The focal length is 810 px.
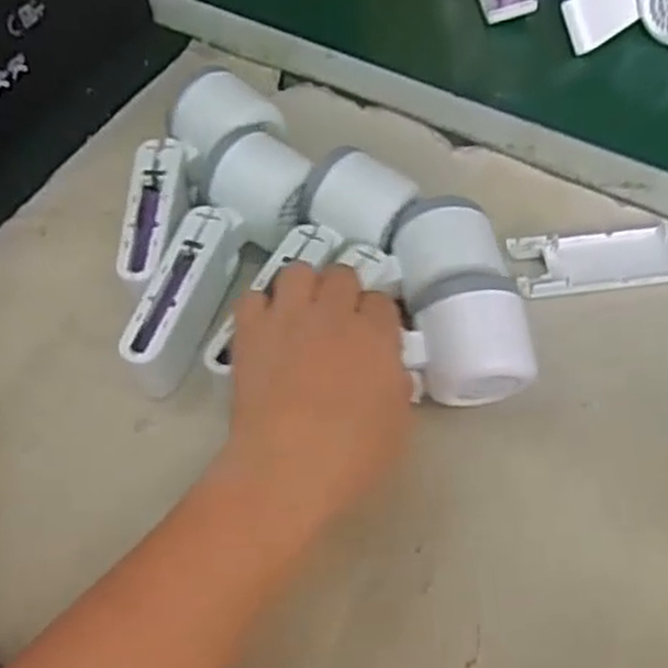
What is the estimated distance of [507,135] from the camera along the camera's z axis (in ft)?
1.81

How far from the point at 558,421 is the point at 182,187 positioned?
0.26 m

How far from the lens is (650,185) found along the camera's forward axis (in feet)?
1.72

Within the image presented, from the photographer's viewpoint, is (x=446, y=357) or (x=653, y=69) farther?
(x=653, y=69)

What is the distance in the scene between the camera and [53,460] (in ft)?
1.41

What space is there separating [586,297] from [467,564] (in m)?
0.18

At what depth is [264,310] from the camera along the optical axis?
0.37m

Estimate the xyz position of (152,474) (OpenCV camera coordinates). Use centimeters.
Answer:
(-9.1, 7.2, 42.0)

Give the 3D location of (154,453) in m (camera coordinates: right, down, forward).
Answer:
(-0.091, 0.062, 0.426)

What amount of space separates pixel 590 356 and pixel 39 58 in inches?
15.35

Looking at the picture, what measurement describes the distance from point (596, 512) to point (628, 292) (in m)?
0.14

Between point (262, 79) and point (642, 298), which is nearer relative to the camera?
point (642, 298)

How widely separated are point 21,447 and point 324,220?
0.20m

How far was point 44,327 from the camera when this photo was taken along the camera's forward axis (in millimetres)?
478

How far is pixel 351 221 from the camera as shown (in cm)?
46.5

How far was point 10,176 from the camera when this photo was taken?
0.57m

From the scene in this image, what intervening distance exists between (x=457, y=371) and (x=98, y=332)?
20.5 cm

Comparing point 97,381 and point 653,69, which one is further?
point 653,69

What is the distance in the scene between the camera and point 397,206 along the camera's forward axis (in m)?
0.47

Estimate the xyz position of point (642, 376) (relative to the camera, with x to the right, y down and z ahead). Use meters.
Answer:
(0.176, 0.024, 0.443)

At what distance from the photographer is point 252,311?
0.38 meters

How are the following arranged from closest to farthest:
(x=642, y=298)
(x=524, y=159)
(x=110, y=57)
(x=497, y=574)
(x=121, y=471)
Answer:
(x=497, y=574)
(x=121, y=471)
(x=642, y=298)
(x=524, y=159)
(x=110, y=57)

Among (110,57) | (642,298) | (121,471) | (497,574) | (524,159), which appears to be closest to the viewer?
(497,574)
